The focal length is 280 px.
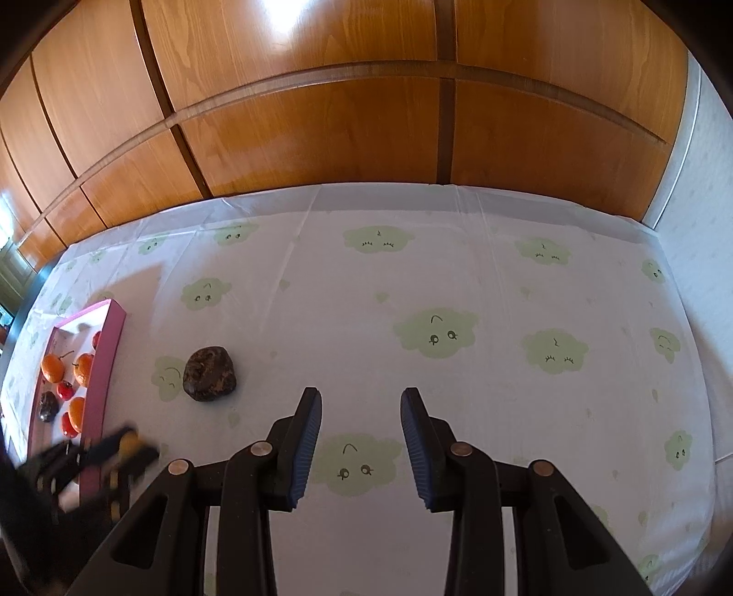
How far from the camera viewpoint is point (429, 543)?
0.440 feet

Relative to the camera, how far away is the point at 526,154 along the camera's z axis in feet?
0.907

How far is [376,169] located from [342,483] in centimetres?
36.3

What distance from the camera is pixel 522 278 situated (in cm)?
23.7

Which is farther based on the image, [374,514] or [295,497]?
[374,514]

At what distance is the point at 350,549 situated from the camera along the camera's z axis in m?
0.137

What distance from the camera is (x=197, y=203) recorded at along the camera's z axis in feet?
1.254

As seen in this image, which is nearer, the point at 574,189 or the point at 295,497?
the point at 295,497

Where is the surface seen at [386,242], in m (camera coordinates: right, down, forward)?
(0.026, -0.078, 0.277)

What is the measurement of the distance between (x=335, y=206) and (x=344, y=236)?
58mm

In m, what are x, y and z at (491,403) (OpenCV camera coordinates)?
(0.094, 0.060, 0.182)

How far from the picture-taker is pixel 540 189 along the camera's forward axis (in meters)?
0.311

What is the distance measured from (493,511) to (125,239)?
606mm

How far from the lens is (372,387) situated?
0.653 ft

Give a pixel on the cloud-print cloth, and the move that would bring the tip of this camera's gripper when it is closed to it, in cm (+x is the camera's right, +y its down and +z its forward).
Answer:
(458,284), offset (8.6, -6.8, 11.1)

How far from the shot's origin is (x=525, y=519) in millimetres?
53

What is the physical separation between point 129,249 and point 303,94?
372 mm

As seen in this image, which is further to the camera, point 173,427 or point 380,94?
point 380,94
